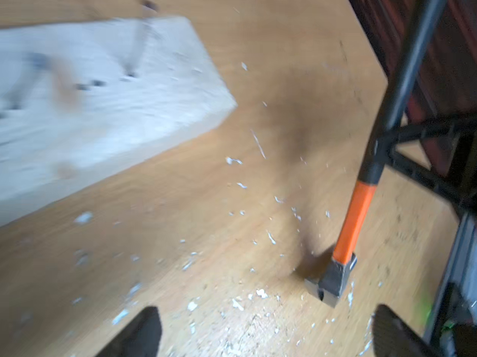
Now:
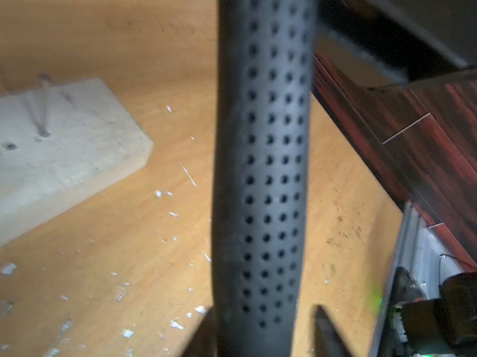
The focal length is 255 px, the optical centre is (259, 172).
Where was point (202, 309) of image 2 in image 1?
[262, 293]
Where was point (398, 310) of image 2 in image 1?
[447, 328]
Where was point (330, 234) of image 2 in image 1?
[388, 233]
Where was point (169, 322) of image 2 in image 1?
[231, 301]
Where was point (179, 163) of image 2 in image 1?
[250, 130]
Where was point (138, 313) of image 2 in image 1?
[202, 287]
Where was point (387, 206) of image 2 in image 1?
[445, 212]
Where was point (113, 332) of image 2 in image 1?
[179, 302]
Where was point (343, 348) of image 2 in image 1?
on the gripper
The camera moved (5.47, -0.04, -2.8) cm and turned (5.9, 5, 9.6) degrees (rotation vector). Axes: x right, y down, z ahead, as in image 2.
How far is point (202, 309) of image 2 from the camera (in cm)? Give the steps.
Same point in image 1: (262, 293)
Lens distortion: small, but non-square pixels can throw off triangulation
Depth by eye ≈ 23.4 cm
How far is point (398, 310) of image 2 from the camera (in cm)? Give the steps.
Same point in image 1: (447, 328)
Lens distortion: small, but non-square pixels can throw off triangulation
Depth by eye ≈ 38.0 cm
